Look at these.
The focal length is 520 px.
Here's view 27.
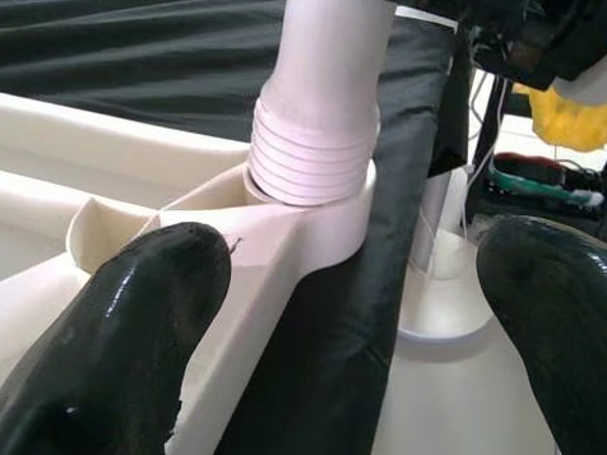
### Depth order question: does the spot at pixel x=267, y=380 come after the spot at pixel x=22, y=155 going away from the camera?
No

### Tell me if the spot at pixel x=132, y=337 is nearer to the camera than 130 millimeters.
Yes

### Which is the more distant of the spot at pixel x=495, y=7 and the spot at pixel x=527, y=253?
The spot at pixel x=495, y=7 sits farther back.

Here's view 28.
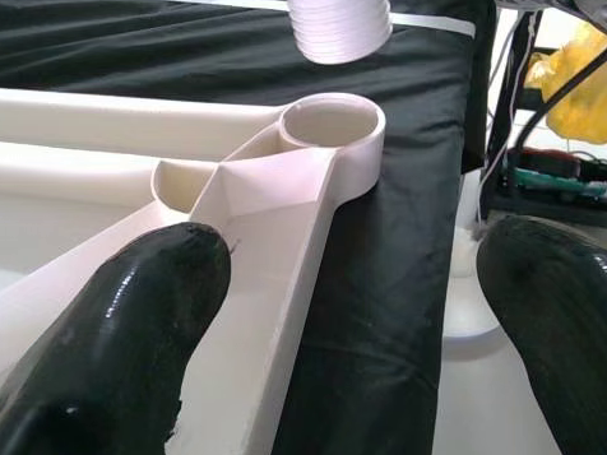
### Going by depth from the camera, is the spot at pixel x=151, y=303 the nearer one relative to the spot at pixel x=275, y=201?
Yes

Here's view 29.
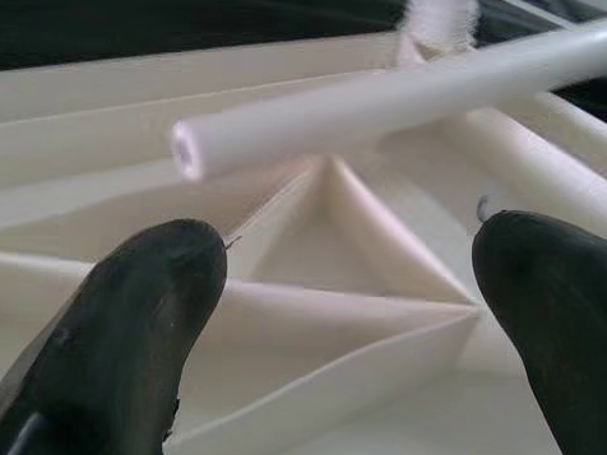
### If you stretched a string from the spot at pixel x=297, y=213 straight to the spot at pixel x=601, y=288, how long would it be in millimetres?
They're about 157 millimeters apart.

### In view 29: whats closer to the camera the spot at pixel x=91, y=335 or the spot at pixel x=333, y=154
I'd say the spot at pixel x=91, y=335.

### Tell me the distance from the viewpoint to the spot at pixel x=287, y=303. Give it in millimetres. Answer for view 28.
The depth is 196 millimeters.

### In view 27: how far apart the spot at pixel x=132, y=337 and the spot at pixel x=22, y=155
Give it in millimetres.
About 237 millimeters apart.

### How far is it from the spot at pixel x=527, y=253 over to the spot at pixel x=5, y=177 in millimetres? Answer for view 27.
About 211 millimeters, straight-line.

